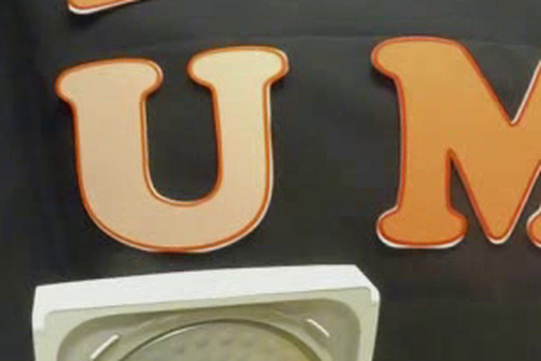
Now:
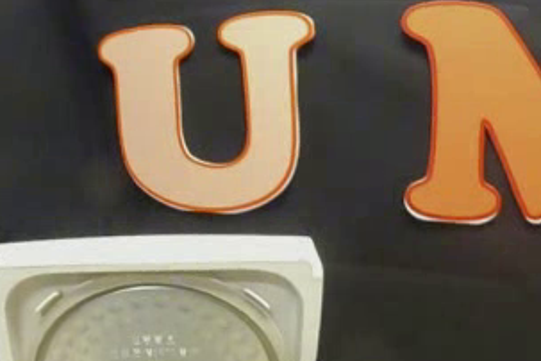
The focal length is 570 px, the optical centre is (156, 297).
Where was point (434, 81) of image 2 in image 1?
[402, 113]
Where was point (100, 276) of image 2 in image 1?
[162, 314]
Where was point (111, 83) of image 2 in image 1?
[70, 120]
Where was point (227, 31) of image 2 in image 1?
[198, 66]
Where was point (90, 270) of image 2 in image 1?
[151, 309]
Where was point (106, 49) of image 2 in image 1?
[65, 84]
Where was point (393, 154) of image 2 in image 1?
[365, 185]
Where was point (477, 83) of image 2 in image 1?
[442, 114]
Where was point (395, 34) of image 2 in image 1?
[365, 69]
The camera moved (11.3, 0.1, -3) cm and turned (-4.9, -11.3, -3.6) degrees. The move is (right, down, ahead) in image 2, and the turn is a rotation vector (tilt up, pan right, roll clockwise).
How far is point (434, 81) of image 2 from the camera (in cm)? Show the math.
Match in image 1: (402, 113)
Lens distortion: too large to triangulate
Depth ≈ 55.5 cm
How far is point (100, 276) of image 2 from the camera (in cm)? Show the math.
Match in image 1: (162, 314)
Lens distortion: small
Without the rotation = (162, 314) rotated by (4.9, 11.3, 3.6) degrees = (277, 269)
Disparity in x = 277 - 100 = 177 px
Pixels from centre = 277 - 156 = 121 px
Depth = (focal length × move right - pixels from centre × move ahead) / disparity = (570 × 11.3 - 121 × (-3)) / 177 = (6441 - (-363)) / 177 = 6804 / 177 = 38.4 cm
